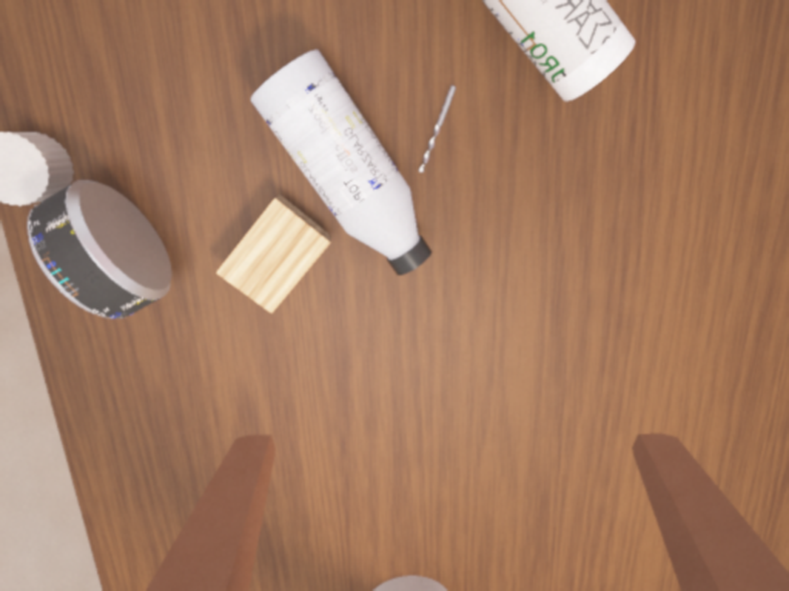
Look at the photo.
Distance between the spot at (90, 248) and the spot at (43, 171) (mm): 81 millimetres
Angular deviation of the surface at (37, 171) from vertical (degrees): 89°
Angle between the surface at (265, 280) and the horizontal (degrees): 0°
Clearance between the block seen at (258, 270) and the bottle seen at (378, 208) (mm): 14 millimetres
